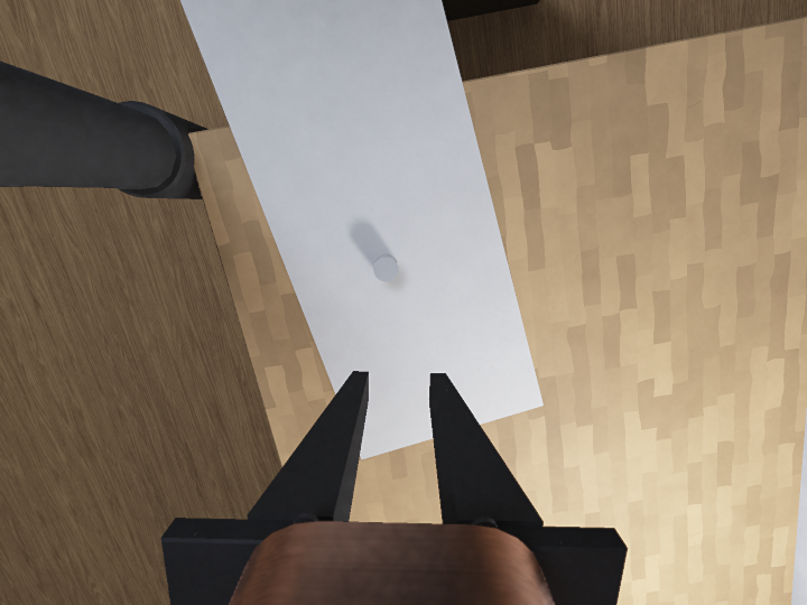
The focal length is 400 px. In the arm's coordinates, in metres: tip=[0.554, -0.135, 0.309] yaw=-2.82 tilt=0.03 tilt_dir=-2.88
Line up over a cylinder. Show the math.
Cylinder: pixel (386, 268)
Spot straight below the gripper: (393, 277)
Offset right in the picture ~ -0.009 m
Offset up in the picture ~ 0.009 m
Picture right, in the arm's axes = (cos(yaw), sin(yaw)) = (cos(-2.82), sin(-2.82)) = (-0.949, -0.316)
Picture up, in the arm's axes = (-sin(yaw), cos(yaw)) = (0.316, -0.949)
Move = offset right * picture right + offset up * picture up = -0.009 * (-0.949, -0.316) + 0.009 * (0.316, -0.949) = (0.011, -0.006) m
Target = tip + move = (0.554, -0.135) + (0.011, -0.006) = (0.565, -0.141) m
Distance to move = sqrt(0.011**2 + (-0.006)**2) = 0.013 m
Lined up before the move (within 0.02 m)? 0.013 < 0.02, so yes
